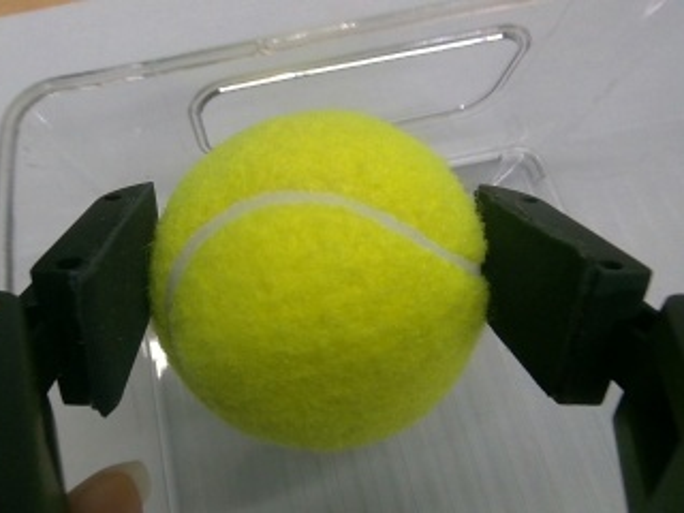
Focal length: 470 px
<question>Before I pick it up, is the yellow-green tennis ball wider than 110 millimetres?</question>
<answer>no</answer>
